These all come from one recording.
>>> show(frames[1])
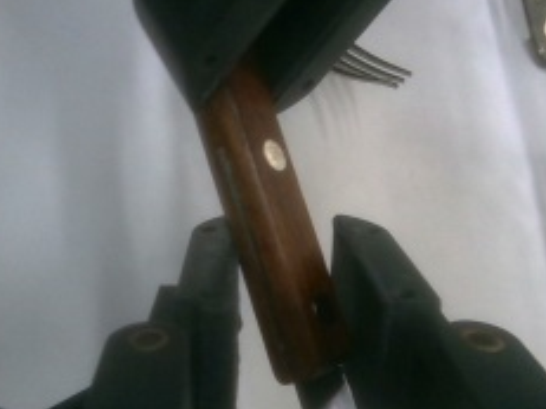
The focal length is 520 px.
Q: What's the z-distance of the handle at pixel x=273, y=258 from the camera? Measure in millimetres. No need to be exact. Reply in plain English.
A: Approximately 79mm.
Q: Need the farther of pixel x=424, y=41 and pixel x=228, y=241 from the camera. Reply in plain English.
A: Pixel x=424, y=41 is deeper.
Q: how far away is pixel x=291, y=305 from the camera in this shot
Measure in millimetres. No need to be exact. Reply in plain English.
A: That's 80mm.
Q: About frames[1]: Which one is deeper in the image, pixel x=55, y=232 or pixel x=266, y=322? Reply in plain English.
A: Pixel x=55, y=232 is deeper.
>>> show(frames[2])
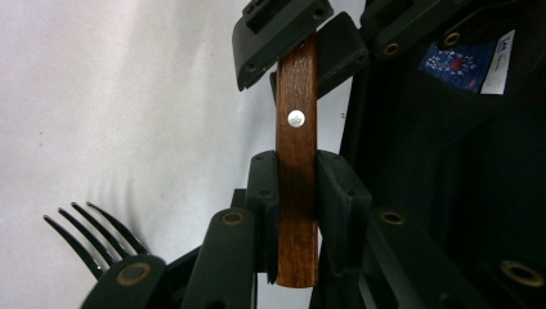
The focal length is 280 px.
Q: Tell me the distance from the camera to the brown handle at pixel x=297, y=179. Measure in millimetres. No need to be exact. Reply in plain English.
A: About 89mm.
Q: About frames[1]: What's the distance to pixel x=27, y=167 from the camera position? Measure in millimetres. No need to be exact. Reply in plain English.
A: Looks like 119mm.
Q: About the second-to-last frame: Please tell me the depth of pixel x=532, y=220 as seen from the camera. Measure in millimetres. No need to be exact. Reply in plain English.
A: 226mm, roughly.
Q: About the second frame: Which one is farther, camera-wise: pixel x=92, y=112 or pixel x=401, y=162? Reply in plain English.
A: That's pixel x=401, y=162.
